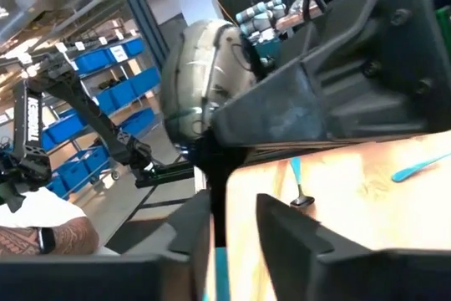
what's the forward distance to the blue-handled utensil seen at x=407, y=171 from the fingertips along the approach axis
28.4 centimeters.
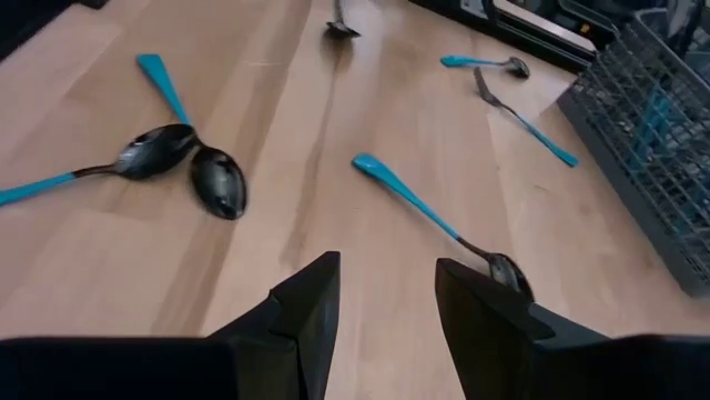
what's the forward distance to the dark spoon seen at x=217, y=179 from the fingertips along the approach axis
13.4 centimeters.
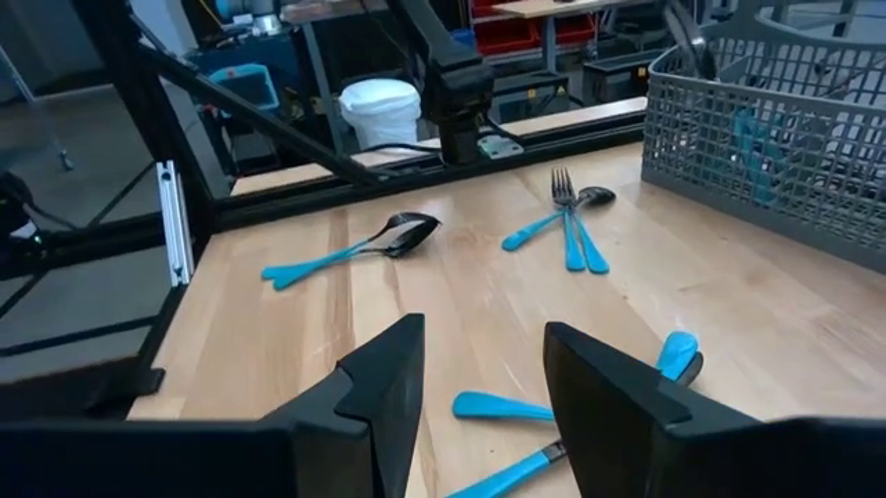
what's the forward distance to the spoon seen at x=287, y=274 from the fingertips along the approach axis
34.3 centimeters.
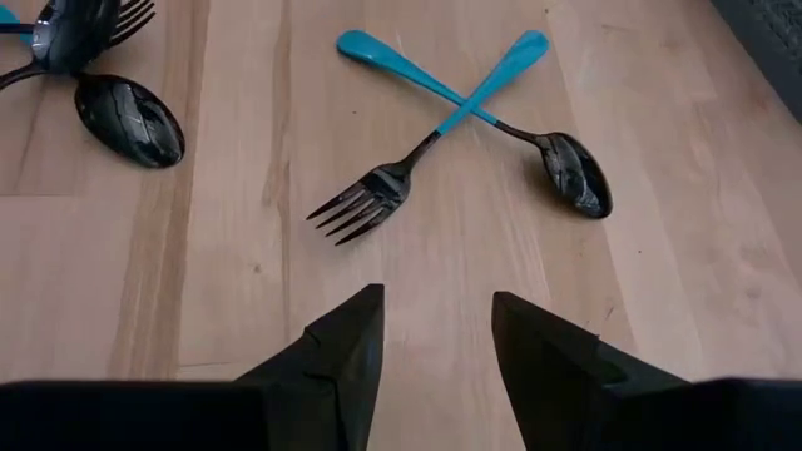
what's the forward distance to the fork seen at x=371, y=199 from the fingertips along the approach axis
10.9 centimeters.
